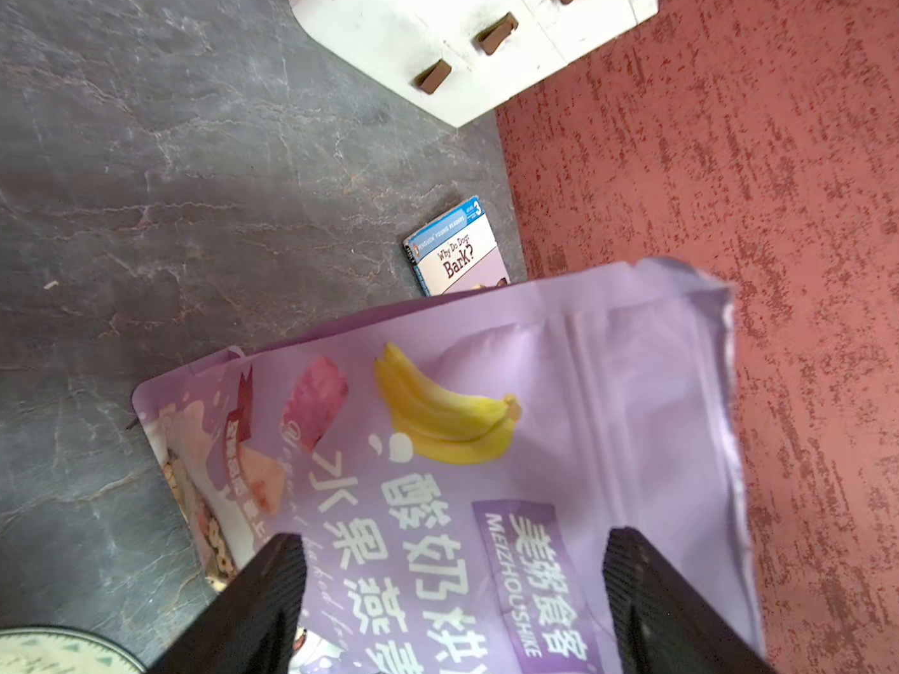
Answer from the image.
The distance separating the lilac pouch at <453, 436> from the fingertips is 2.6 cm.
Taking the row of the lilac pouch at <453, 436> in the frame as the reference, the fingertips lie below it.
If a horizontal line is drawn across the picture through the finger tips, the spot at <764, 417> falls above it.
